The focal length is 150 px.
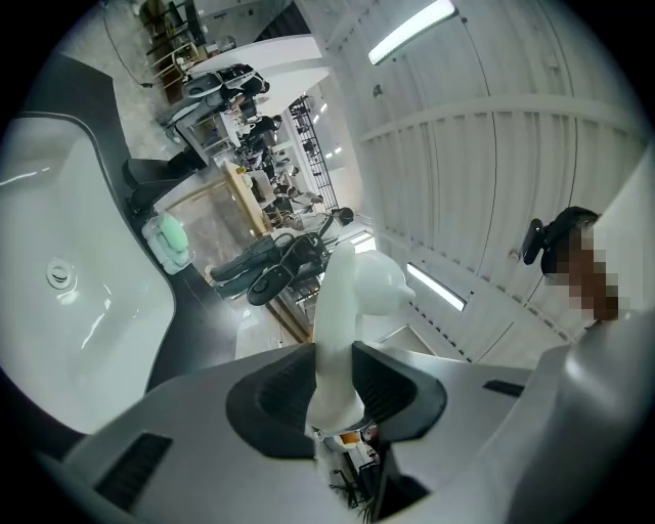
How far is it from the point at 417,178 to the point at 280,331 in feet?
10.76

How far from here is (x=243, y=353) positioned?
1.41 meters

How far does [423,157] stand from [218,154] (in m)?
2.95

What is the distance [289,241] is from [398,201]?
2163mm

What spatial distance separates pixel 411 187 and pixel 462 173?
850 millimetres

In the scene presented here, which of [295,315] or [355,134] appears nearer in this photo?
[355,134]

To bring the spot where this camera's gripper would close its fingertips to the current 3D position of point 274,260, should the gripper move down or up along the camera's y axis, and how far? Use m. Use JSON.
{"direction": "up", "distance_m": 0.085}

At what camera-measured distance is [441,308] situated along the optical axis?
8.243ft

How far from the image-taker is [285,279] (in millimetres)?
1239

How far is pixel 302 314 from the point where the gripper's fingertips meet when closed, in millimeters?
4030

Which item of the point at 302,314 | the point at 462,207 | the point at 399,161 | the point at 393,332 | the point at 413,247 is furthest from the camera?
the point at 302,314

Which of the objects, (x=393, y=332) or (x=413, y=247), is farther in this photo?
(x=393, y=332)

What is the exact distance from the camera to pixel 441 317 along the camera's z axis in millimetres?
2601

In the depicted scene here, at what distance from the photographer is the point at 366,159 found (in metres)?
2.45

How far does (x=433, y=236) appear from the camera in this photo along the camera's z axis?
6.775 ft

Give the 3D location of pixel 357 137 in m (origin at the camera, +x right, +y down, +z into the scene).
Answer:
(0.476, -2.193, 2.216)

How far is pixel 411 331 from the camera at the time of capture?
318.9cm

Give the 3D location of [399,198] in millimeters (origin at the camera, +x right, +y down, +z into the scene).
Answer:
(1175, -1123, 2375)

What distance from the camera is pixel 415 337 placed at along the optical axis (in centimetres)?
306.5

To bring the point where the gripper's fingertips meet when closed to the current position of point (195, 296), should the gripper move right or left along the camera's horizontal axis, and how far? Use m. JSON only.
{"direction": "left", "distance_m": 0.327}

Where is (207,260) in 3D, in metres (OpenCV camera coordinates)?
(-1.336, -0.042, 1.429)

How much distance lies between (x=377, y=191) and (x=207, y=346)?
10.559 ft

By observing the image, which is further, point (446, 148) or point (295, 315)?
point (295, 315)

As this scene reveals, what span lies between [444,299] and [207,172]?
15.418 feet

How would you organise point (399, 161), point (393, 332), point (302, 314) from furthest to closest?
point (302, 314)
point (393, 332)
point (399, 161)

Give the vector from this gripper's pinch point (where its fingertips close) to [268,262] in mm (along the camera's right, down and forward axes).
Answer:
(-525, -69, 1142)

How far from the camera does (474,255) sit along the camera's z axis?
1.49 metres
